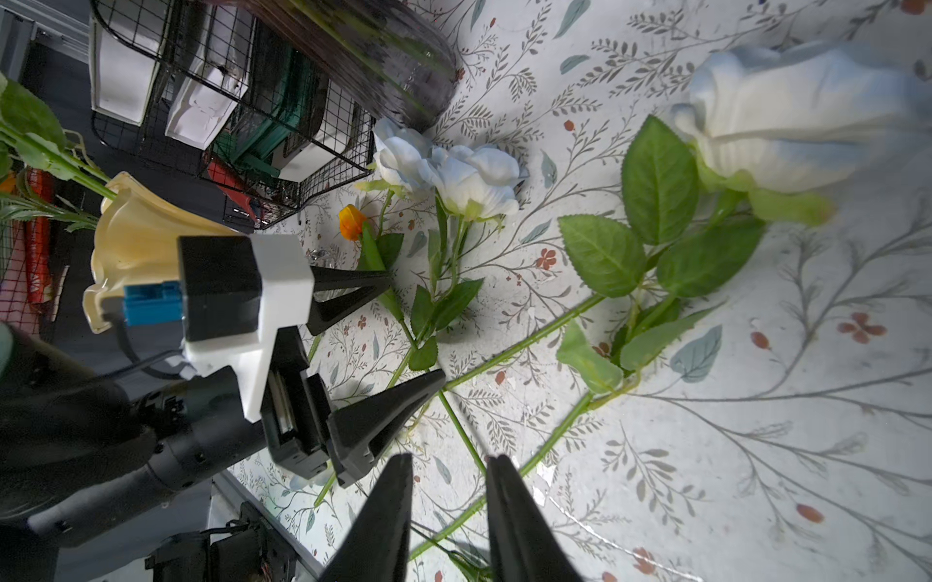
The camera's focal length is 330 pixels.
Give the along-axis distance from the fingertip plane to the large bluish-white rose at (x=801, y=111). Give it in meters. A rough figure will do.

0.08

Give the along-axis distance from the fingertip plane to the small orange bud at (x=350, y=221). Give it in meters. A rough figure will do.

0.32

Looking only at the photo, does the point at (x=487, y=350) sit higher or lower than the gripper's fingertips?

higher

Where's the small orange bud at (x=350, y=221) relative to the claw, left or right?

left

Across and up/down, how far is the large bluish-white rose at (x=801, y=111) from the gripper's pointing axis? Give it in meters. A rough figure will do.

right by 0.13, then up by 0.09

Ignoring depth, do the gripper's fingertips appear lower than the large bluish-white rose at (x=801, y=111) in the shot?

yes

